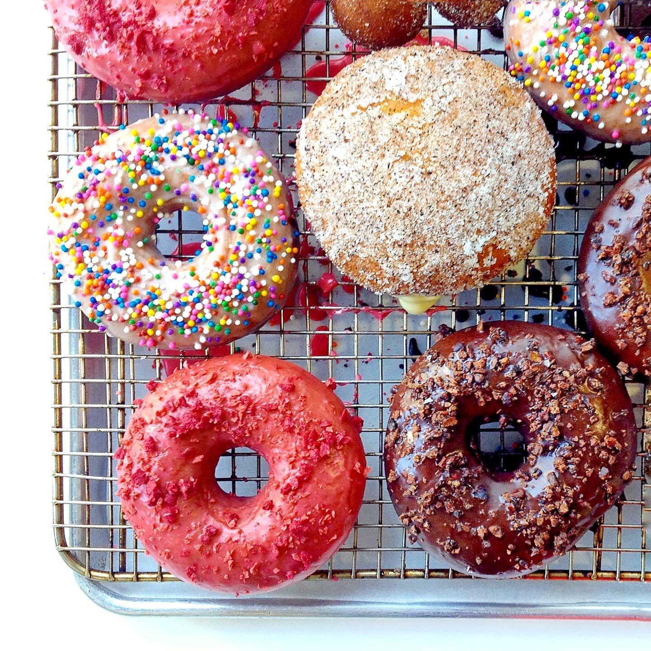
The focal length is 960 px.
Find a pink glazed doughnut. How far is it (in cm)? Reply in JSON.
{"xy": [228, 519], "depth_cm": 35.6}
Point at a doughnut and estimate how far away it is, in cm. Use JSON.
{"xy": [424, 172], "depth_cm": 33.6}
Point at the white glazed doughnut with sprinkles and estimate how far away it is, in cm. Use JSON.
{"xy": [148, 197], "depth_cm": 36.2}
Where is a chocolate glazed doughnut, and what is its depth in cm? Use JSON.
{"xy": [549, 426], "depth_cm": 34.9}
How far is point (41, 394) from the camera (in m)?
0.405
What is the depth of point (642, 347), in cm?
34.9
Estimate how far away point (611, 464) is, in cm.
34.7
